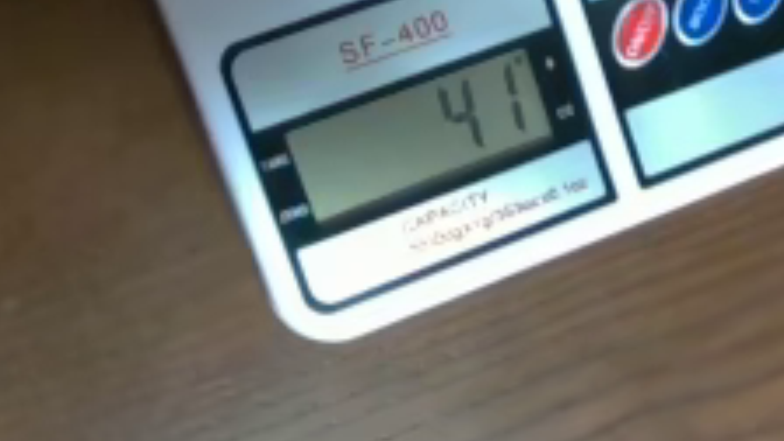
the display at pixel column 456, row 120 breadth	1.9cm
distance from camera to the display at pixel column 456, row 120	22.7cm
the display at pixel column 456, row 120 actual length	5.0cm
